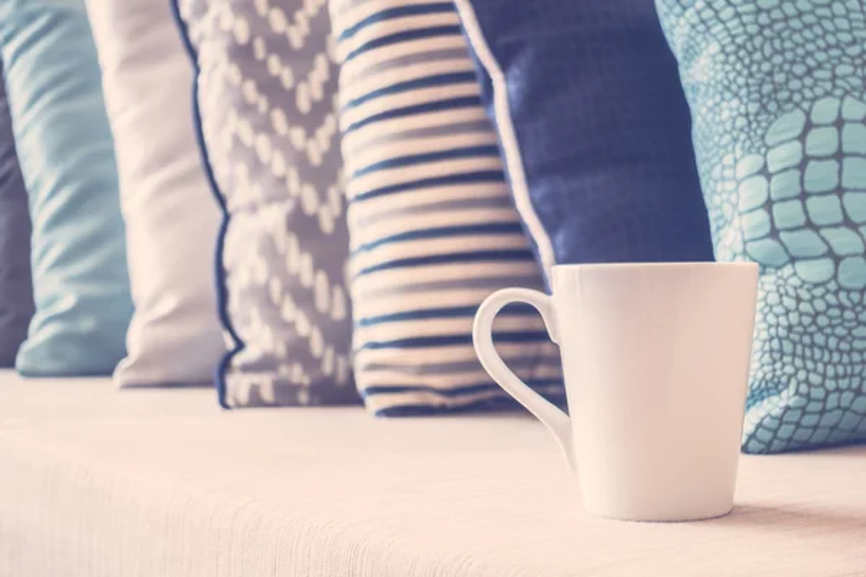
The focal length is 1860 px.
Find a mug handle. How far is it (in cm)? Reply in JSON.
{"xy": [508, 375], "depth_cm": 80.3}
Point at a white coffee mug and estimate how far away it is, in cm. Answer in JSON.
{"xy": [644, 381], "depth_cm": 76.0}
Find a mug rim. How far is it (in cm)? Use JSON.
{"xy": [657, 266], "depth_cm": 75.3}
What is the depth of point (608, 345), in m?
0.762
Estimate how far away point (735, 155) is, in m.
0.953
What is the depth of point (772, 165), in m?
0.933
